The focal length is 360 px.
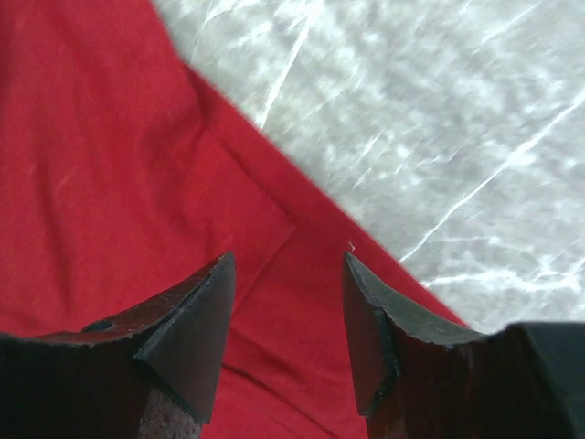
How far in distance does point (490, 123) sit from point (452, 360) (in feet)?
0.76

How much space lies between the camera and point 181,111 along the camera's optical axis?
179 millimetres

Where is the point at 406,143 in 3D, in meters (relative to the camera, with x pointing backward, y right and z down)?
(-0.222, 0.066, -0.046)

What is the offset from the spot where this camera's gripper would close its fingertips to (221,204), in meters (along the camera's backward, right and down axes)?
(-0.046, -0.037, -0.026)

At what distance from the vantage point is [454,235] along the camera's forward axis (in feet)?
0.81

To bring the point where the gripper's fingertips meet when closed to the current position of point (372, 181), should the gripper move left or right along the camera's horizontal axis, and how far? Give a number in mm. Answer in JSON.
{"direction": "right", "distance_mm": 50}

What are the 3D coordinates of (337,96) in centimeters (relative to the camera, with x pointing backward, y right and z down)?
(-20.4, 2.2, -6.9)

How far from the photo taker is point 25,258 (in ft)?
0.57

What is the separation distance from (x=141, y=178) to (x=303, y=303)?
11.6cm

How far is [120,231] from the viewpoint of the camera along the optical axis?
0.18m

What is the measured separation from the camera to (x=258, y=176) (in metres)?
0.20

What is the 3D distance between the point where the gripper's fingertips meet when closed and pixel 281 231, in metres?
0.06

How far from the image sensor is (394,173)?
0.737ft

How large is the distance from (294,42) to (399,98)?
7.0 cm

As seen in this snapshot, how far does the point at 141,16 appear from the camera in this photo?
0.17m

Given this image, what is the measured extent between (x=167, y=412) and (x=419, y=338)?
2.17 inches

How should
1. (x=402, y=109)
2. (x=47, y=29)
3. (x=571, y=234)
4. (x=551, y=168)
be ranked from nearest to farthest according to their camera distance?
1. (x=47, y=29)
2. (x=402, y=109)
3. (x=551, y=168)
4. (x=571, y=234)

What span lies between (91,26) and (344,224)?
0.528ft

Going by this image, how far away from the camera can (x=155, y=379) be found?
0.229 ft

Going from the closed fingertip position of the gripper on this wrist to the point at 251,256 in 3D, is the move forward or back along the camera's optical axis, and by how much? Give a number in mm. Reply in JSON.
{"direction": "forward", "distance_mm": 56}

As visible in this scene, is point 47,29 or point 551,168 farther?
point 551,168

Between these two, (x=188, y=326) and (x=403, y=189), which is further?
(x=403, y=189)

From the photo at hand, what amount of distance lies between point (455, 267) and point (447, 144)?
0.09 m

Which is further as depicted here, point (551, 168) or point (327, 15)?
point (551, 168)

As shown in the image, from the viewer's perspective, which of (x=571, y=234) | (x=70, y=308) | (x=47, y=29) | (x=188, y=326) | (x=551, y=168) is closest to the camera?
(x=188, y=326)

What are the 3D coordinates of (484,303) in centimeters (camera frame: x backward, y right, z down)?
(-26.9, 14.0, 6.4)

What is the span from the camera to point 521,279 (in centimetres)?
27.2
